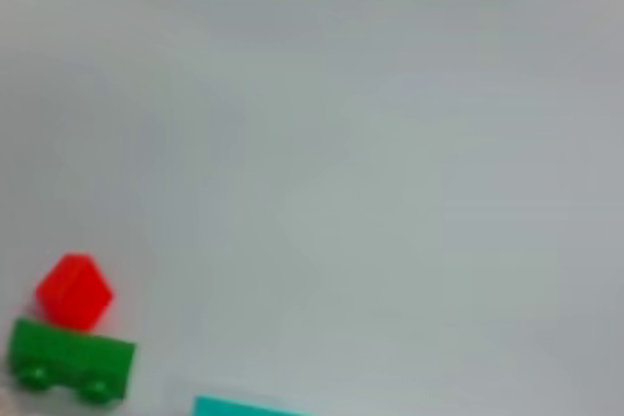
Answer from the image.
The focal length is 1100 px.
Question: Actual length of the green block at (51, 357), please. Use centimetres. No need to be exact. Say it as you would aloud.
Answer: three centimetres

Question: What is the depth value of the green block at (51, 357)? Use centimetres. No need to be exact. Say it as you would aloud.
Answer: twenty-seven centimetres

